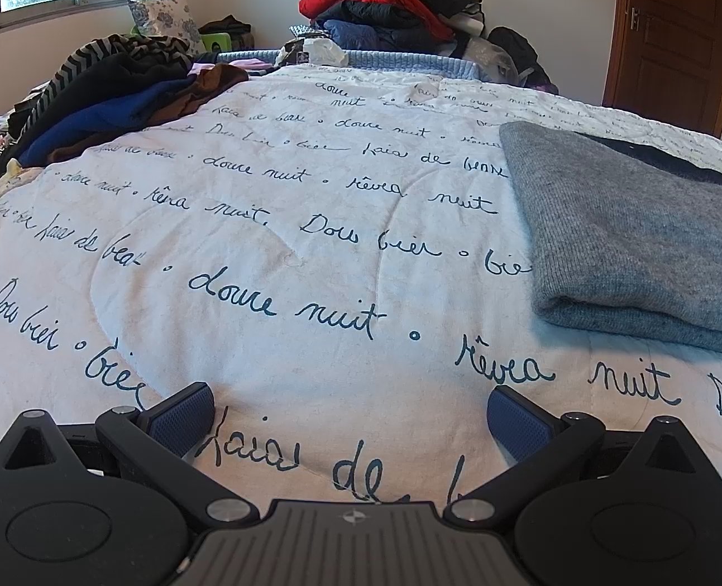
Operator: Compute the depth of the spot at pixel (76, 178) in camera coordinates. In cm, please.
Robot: Depth: 29.6 centimetres.
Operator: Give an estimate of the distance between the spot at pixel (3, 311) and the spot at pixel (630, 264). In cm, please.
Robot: approx 30.9 centimetres
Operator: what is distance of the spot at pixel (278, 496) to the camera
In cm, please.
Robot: It's about 10.9 centimetres away.
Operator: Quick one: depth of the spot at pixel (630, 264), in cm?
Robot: The camera is 15.1 centimetres from the spot at pixel (630, 264).
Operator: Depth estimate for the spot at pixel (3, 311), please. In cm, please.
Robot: That's 16.3 centimetres.
